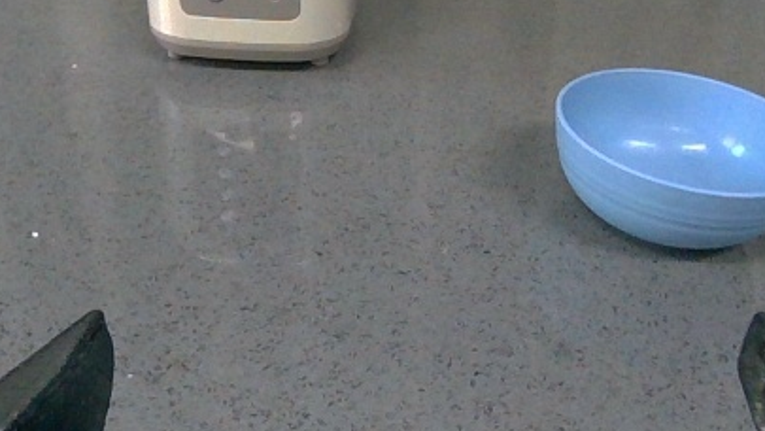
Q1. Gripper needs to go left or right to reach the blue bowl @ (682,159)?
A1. Right.

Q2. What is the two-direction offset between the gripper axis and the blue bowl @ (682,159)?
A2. 18.6 centimetres to the right; 13.9 centimetres down.

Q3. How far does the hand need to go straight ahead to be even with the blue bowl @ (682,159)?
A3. 30.7 centimetres.

